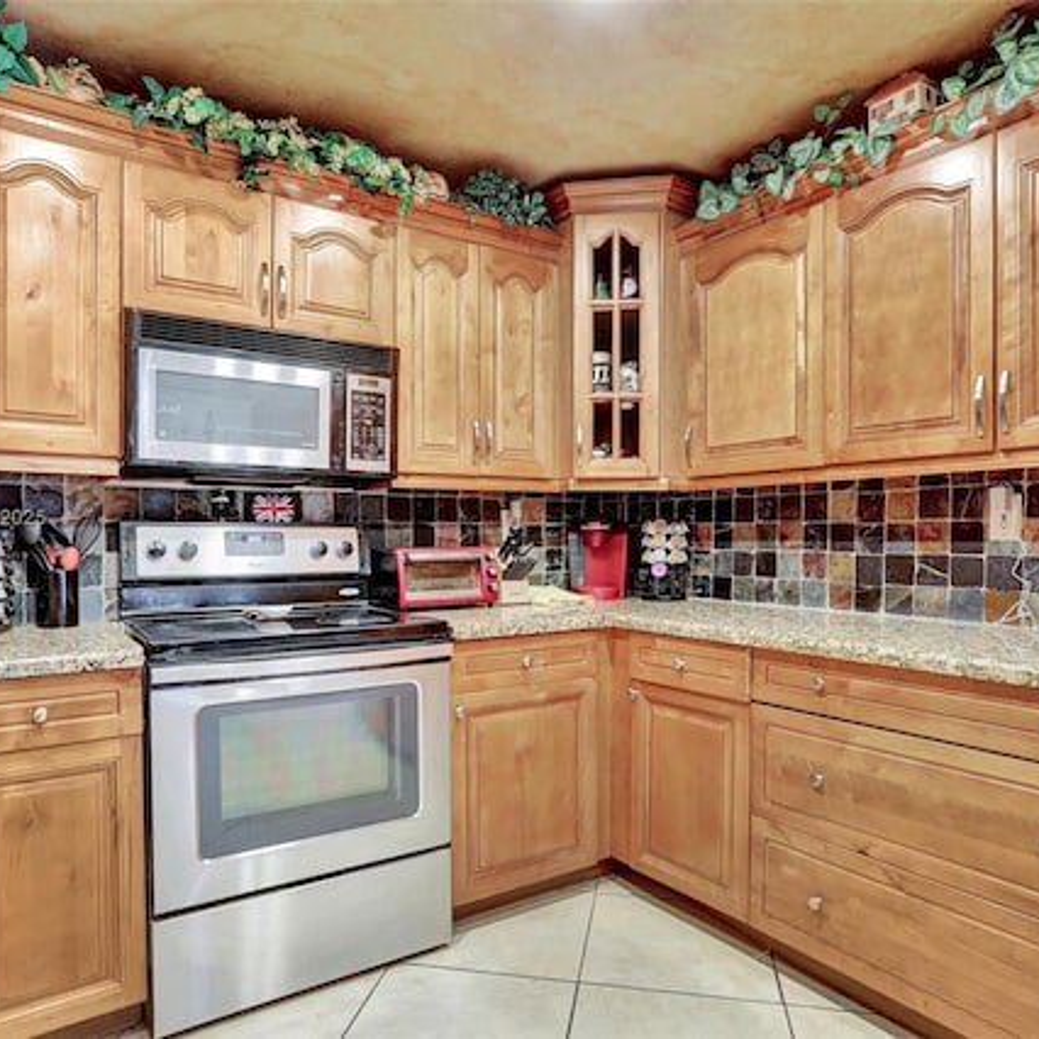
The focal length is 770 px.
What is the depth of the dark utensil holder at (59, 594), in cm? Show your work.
Endpoints: (56, 568), (56, 627)
Actual size ≈ 15.2 cm
Size in the image = 627 - 568 = 59 px
Distance from the camera = focal length · actual size / size in the image = 770 · 15.2 / 59 = 198.4 cm
